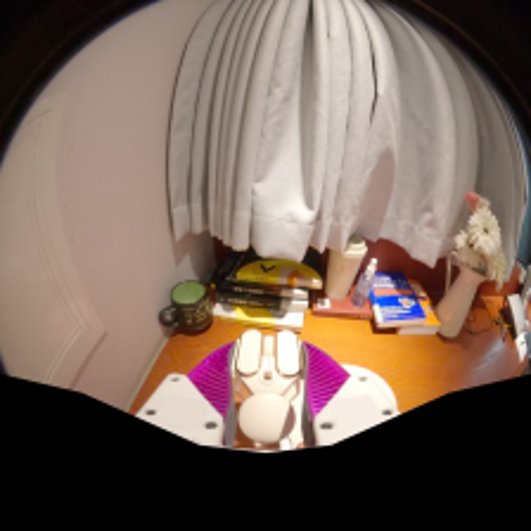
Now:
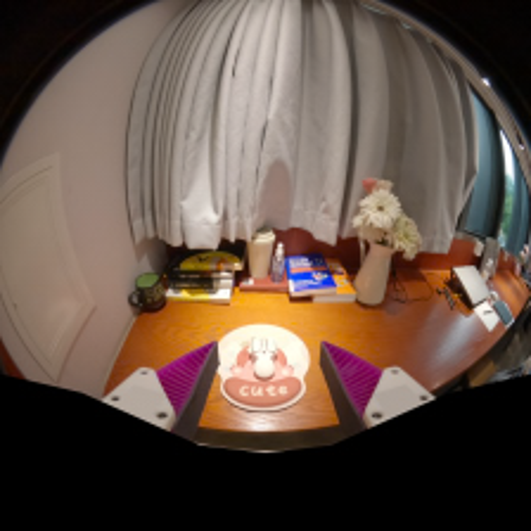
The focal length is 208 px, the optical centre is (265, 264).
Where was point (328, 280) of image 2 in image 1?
[416, 309]
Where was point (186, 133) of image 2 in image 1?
[267, 89]
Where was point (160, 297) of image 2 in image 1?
[204, 317]
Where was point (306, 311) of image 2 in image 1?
[392, 346]
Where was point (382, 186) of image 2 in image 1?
[483, 204]
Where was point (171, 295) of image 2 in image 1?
[220, 313]
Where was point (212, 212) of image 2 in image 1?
[302, 205]
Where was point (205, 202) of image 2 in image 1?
[292, 190]
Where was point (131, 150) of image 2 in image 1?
[179, 108]
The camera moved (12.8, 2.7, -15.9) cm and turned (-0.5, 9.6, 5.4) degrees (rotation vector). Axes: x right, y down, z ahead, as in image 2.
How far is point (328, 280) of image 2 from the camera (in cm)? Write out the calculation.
In image 1: (416, 309)
Lens distortion: too large to triangulate
Depth ≈ 64.5 cm
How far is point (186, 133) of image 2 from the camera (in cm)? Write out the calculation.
In image 1: (267, 89)
Lens distortion: too large to triangulate
Depth ≈ 40.0 cm
